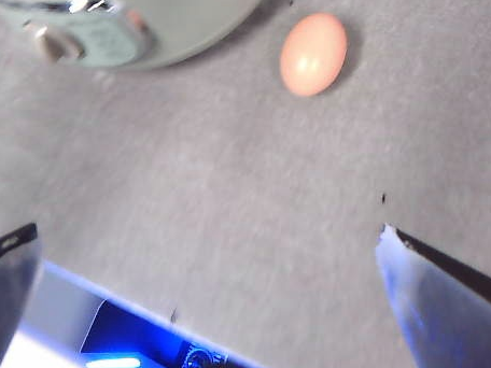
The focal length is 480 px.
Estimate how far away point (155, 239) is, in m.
0.357
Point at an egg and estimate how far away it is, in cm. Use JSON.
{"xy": [314, 47], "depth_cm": 32.2}
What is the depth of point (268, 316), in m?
0.318
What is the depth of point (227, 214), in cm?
34.6
